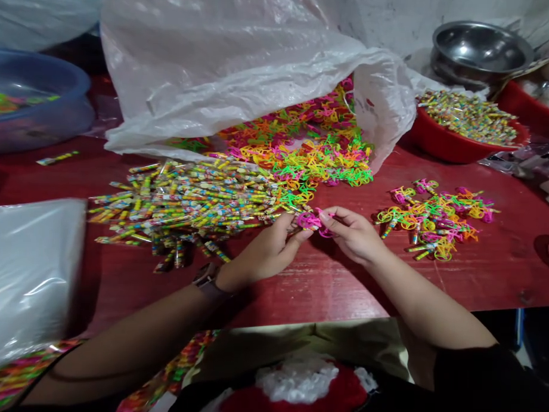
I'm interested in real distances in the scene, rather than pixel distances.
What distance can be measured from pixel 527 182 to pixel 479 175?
16.7 centimetres

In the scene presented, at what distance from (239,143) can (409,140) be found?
0.517 metres

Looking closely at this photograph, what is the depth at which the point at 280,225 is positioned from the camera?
0.273 m

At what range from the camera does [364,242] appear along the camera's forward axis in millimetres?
244

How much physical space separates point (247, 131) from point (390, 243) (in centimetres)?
46.9

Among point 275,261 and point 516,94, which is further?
point 516,94

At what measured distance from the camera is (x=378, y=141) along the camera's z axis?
449 mm

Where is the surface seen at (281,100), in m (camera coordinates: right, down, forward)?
(0.013, -0.211, 0.288)

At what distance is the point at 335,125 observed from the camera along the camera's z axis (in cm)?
55.2

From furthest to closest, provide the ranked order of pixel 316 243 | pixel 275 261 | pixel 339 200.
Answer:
pixel 339 200, pixel 316 243, pixel 275 261

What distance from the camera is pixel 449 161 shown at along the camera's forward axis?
18.42 inches

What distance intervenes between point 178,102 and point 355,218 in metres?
0.372

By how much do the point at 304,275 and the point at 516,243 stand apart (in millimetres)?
534

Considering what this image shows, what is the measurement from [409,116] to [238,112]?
1.137 ft

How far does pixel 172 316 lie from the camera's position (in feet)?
0.871

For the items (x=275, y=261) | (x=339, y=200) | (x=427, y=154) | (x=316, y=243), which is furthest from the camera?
(x=427, y=154)

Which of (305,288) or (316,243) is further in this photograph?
(316,243)

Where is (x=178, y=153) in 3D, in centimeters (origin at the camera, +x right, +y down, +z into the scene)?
(-18.8, -14.3, 45.7)

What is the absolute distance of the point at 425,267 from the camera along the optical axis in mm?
317

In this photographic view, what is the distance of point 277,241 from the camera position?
26.3 centimetres

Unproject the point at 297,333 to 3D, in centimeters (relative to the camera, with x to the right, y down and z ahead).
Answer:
(4.7, 33.1, 37.5)

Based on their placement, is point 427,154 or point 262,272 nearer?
point 262,272

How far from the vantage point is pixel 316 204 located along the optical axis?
42.0 centimetres
